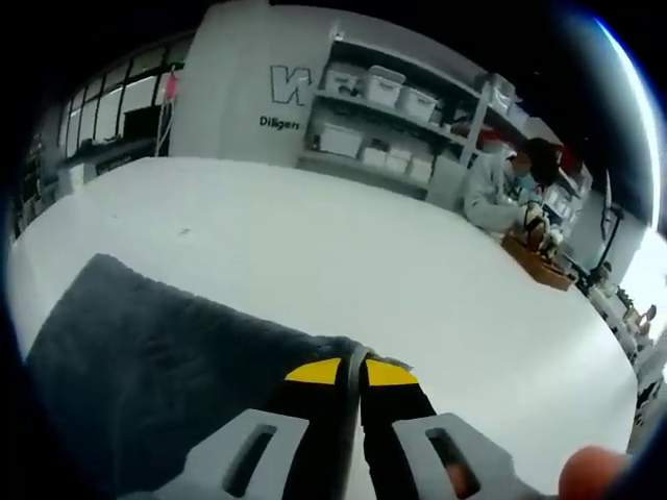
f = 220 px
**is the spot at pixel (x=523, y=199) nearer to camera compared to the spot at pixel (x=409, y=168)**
yes

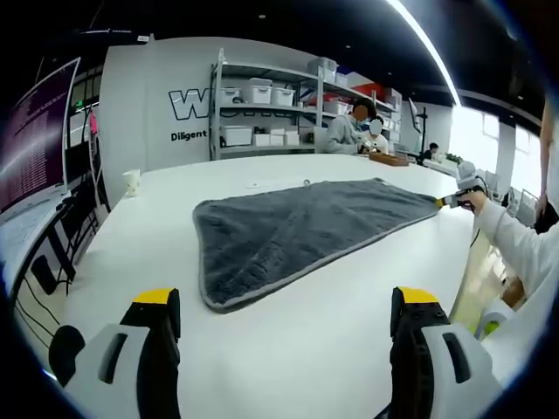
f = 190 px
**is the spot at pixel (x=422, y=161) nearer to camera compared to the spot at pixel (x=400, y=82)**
yes

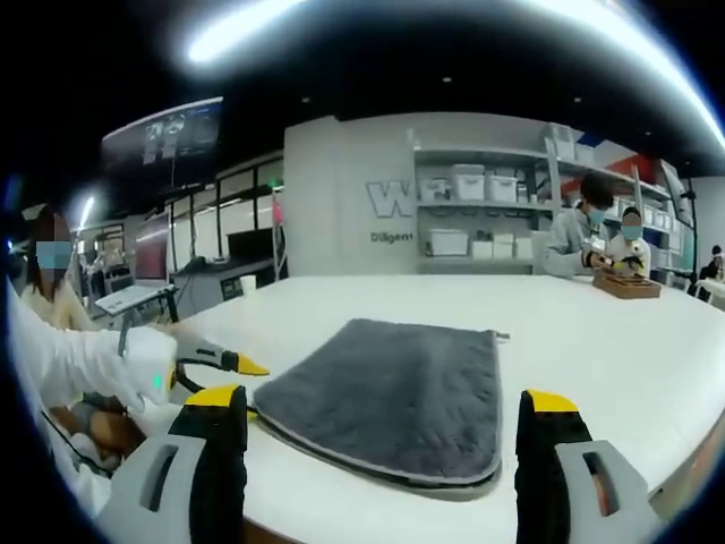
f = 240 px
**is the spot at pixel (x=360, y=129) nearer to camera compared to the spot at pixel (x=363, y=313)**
no

